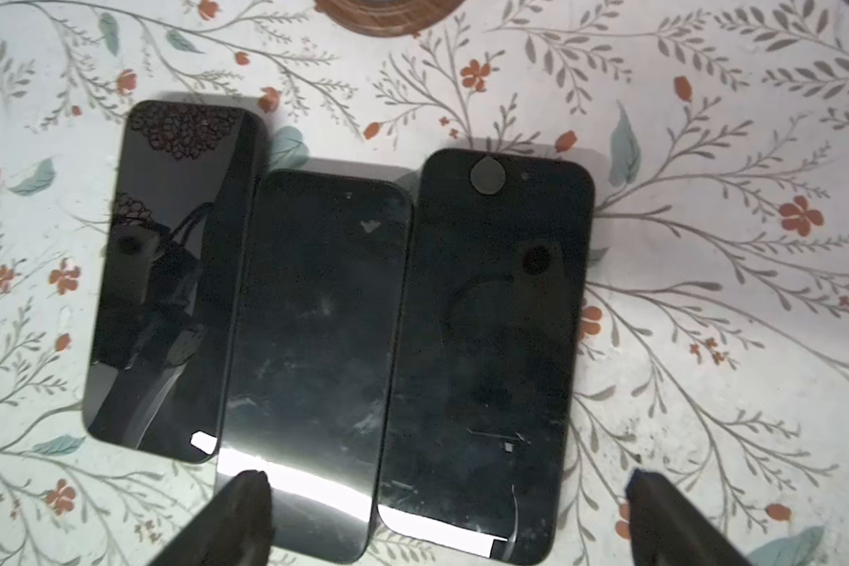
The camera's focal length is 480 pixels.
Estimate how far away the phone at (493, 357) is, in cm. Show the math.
Physical size ≈ 6.9 cm
Edges: (398, 346), (572, 366)
Size in pixels = √((572 - 398)² + (366 - 346)²) = 175 px
Distance = focal length × physical size / size in pixels = 480 × 6.9 / 175 = 18.9 cm
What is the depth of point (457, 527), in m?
0.19
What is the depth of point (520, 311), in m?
0.19
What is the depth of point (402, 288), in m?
0.20
